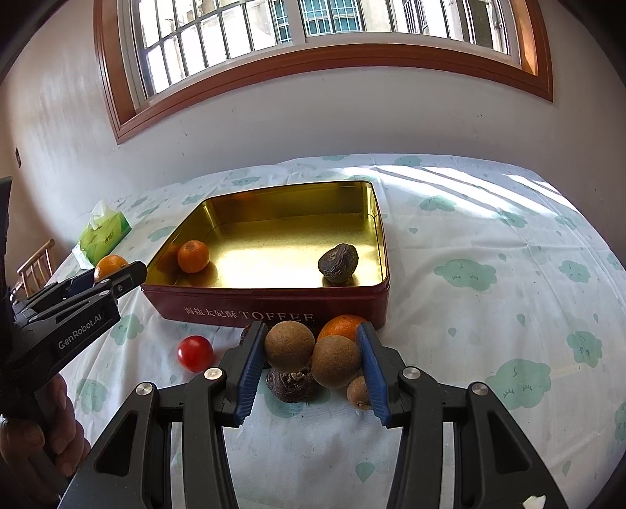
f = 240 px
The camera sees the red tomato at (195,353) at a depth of 16.2 centimetres.
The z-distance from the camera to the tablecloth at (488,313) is 16.8 centimetres.
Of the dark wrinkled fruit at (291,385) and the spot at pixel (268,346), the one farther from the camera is the dark wrinkled fruit at (291,385).
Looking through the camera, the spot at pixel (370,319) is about 16.9 centimetres away.
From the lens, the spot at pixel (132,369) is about 17.6 centimetres away.
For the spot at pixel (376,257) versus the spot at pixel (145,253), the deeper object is the spot at pixel (145,253).
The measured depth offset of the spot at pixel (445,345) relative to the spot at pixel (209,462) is 11.8 centimetres.
